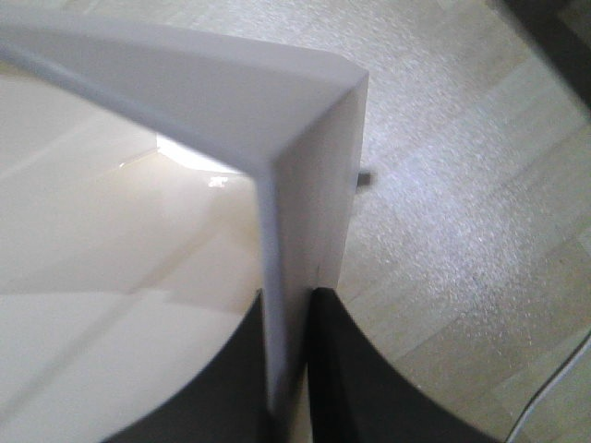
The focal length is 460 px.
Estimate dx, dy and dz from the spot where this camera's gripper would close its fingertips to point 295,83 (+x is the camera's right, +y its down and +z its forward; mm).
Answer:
(0, -64, 9)

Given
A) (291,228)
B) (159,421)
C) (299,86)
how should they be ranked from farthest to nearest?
(299,86) > (291,228) > (159,421)

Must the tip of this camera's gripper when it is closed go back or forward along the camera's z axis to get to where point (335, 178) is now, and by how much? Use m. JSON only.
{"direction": "forward", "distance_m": 0.022}

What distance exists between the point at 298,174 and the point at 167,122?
0.084 feet

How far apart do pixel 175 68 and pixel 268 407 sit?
0.075 meters

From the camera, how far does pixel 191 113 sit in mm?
81

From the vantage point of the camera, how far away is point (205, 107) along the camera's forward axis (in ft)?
0.283

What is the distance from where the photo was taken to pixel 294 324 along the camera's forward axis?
0.100 m

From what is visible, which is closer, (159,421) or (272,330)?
(159,421)

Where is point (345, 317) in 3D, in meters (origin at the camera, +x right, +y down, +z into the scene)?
(0.011, 0.024, 0.096)

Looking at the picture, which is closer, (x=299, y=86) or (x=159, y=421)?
(x=159, y=421)

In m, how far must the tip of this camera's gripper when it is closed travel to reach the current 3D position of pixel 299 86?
0.063

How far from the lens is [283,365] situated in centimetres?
8.6

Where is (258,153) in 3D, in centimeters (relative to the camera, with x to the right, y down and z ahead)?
(-0.6, -0.8, 7.1)

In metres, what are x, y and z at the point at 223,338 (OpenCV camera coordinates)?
(-0.046, 0.085, 0.290)

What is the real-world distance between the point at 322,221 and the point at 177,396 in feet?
0.229

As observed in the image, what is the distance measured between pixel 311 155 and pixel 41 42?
0.057 m

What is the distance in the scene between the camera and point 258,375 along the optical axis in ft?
0.251

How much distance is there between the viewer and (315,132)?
0.096 metres

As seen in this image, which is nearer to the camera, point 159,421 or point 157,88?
point 159,421

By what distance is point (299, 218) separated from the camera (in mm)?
92

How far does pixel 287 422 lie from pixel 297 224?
1.61 inches

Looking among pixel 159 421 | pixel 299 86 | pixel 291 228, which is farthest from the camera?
pixel 299 86

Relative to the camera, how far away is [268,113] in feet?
0.303

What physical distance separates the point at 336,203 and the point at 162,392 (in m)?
0.157

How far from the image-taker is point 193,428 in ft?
0.197
